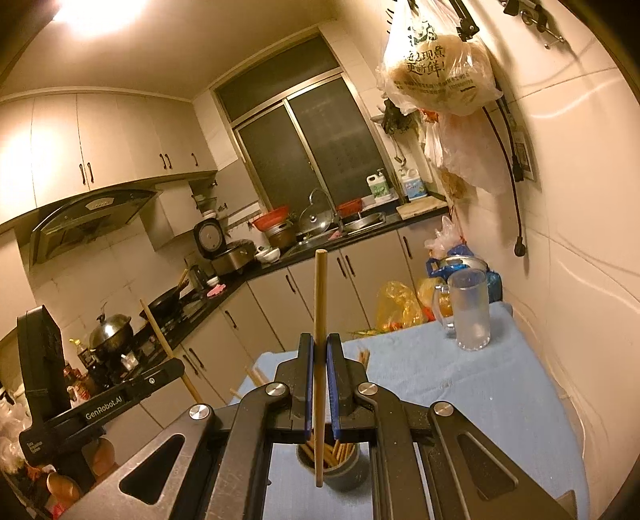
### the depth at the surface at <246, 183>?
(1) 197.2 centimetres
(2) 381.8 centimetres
(1)

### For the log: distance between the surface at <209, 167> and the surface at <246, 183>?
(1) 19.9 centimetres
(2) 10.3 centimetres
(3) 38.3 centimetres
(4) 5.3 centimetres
(3)

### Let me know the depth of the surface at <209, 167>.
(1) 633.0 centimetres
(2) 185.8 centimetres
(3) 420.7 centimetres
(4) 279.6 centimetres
(2)

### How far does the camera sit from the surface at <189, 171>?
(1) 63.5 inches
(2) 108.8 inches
(1)

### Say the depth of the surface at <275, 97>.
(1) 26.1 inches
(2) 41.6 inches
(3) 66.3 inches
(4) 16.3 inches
(3)

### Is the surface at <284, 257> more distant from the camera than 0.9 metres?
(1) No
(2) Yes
(2)

